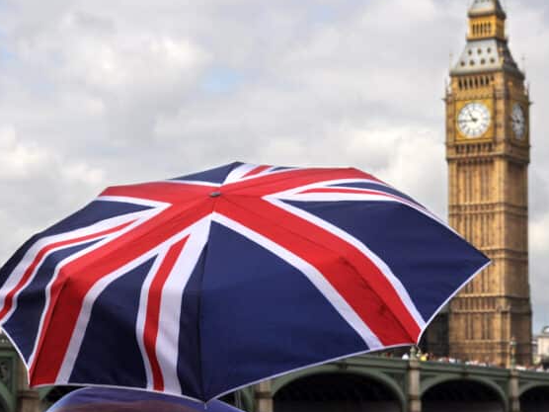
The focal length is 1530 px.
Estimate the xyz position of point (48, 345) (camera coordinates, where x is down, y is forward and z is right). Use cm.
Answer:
(32, 349, -52)

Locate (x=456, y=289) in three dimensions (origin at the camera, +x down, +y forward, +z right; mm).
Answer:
(198, 3612, 430)

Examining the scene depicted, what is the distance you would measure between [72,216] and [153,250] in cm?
52

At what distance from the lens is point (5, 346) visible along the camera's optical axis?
4240cm

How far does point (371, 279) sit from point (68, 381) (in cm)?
71

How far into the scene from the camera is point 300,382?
5857cm

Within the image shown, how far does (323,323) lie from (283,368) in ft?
0.48

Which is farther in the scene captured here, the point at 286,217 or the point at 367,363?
the point at 367,363

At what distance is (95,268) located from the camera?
136 inches

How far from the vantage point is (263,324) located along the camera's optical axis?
3266mm

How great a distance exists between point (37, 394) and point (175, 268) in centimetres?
4093

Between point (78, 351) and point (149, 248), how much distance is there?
282 mm

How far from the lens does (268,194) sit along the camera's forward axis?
3670 millimetres

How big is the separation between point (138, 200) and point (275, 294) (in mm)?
671

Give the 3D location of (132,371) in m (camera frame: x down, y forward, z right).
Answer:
(0.36, 3.32, -0.31)

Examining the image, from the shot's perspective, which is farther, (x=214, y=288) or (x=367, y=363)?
(x=367, y=363)

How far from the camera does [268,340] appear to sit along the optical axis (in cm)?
325

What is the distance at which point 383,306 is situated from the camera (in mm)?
3429

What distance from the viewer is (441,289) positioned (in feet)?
11.7

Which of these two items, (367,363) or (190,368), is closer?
(190,368)

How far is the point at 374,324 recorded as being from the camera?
3399 mm
